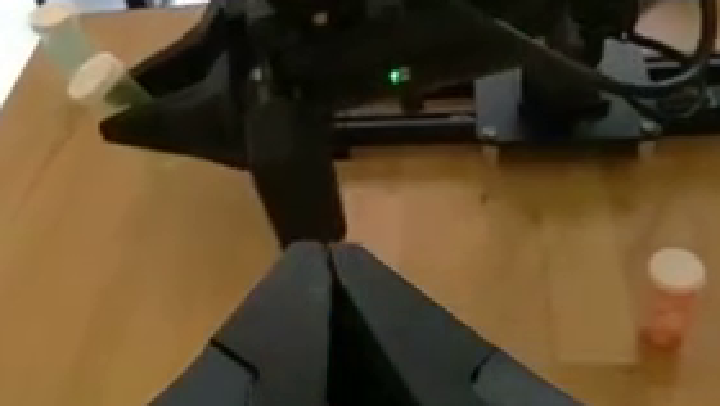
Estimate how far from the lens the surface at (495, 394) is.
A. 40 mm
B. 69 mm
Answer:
B
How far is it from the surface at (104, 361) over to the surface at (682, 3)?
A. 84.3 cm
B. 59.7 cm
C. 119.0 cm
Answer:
B
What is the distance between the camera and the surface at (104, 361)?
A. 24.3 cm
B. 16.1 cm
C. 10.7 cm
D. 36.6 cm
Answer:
D
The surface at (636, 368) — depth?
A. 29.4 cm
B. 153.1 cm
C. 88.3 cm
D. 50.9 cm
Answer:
D
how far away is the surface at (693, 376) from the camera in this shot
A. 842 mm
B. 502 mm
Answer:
B
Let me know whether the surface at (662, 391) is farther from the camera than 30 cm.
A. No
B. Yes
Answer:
B
